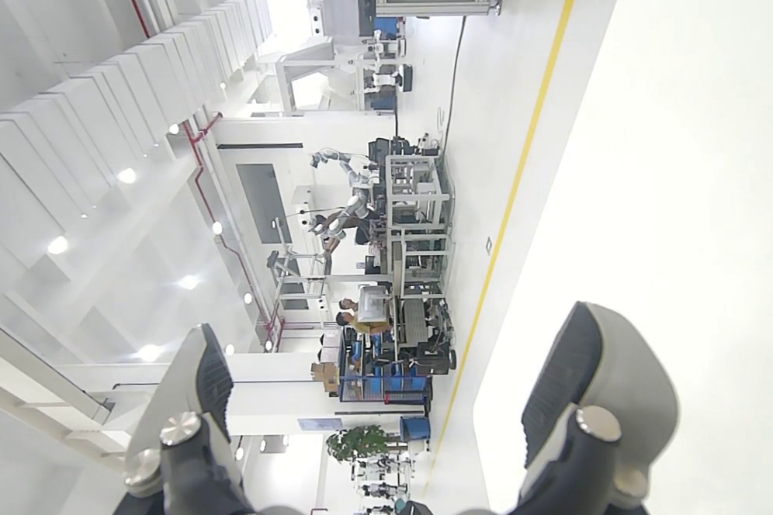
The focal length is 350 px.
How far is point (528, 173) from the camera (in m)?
2.17
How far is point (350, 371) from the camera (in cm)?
545.9
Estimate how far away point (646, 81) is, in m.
0.34
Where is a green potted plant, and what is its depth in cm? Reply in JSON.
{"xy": [352, 443], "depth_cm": 614.2}
